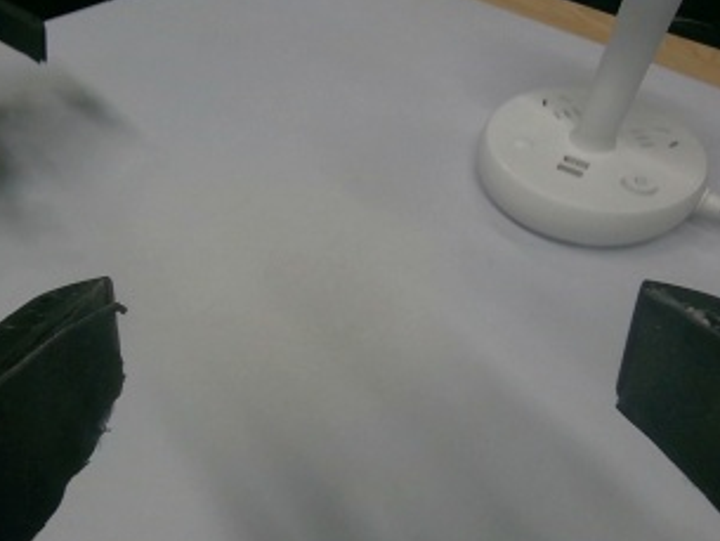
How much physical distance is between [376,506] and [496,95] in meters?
0.297

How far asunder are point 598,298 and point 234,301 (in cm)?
18.2

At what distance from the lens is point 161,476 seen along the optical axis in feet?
0.669

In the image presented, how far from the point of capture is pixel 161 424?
0.218m

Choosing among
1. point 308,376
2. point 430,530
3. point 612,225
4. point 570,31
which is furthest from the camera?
point 570,31

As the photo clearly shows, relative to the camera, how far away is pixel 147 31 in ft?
1.465

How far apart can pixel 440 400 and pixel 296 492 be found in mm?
73

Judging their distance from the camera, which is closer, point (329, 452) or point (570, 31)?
point (329, 452)

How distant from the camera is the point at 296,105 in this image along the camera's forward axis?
1.225ft

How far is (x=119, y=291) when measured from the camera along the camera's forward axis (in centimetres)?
26.3

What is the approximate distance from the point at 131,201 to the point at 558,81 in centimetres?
31.5

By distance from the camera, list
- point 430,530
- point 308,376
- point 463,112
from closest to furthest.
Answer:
point 430,530
point 308,376
point 463,112

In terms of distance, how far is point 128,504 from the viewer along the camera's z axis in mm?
196

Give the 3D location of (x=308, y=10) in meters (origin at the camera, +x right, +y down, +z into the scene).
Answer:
(-0.049, -0.241, 0.471)

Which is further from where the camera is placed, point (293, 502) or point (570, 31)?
point (570, 31)

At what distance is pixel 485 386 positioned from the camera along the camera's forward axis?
233 mm

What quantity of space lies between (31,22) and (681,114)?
1.381 feet

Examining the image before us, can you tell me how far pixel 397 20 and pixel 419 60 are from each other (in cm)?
7.0

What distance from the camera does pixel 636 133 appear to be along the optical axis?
30.1cm

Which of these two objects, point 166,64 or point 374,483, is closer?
point 374,483

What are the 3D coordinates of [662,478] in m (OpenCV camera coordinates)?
(0.117, 0.081, 0.210)

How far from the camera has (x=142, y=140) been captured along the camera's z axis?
34.6 centimetres

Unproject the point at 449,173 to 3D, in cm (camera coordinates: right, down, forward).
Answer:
(5.5, -6.0, 32.4)
